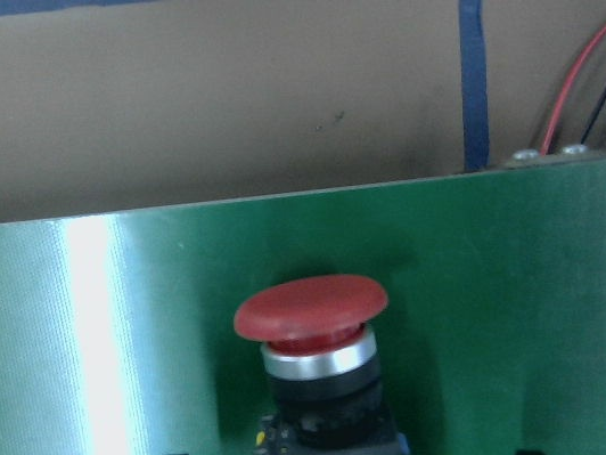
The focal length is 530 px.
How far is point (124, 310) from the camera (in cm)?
15.8
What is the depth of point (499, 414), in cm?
15.9
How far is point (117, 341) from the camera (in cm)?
15.9
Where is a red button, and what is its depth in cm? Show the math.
Position in the image: (311, 314)
Edges: (234, 322), (384, 307)
Size in pixels = sqrt((384 - 234)^2 + (322 - 307)^2) = 151 px
Physical size ≈ 4.1 cm
Distance from the camera = focal length * physical size / size in pixels = 530 * 4.1 / 151 = 14.4 cm
